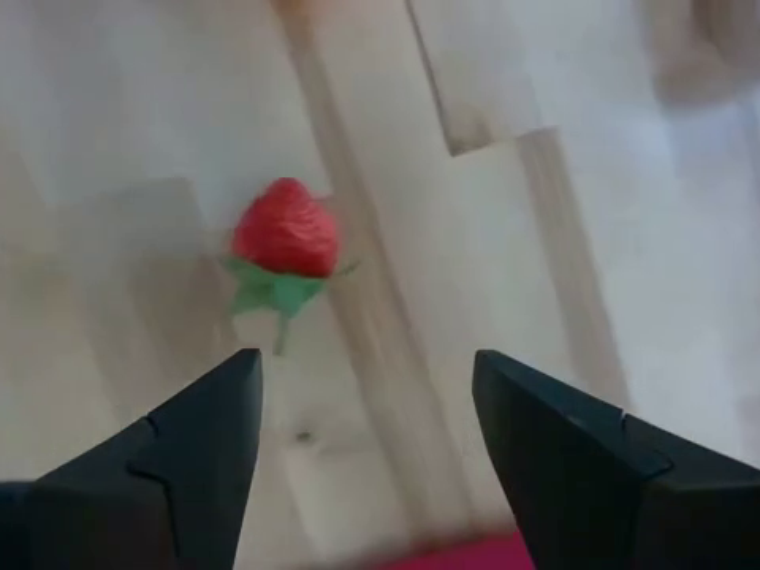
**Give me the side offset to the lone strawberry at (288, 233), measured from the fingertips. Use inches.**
left: 0.9 inches

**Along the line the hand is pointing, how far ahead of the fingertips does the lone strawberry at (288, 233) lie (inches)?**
1.6 inches

